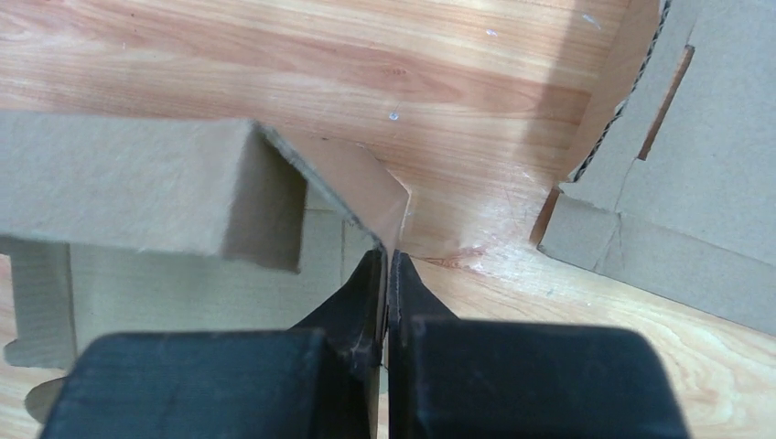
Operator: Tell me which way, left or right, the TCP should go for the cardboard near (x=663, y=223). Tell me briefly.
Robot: The cardboard near (x=663, y=223)? right.
